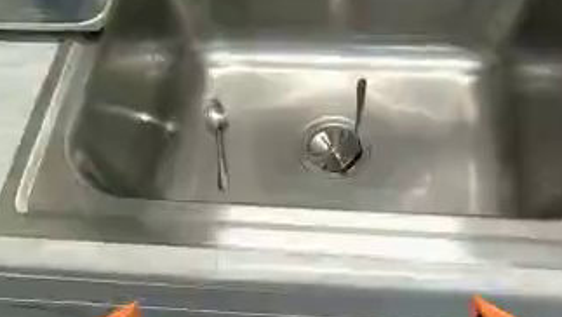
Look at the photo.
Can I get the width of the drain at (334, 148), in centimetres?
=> The drain at (334, 148): about 8.8 centimetres.
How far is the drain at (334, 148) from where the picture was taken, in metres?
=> Close to 0.644 metres.
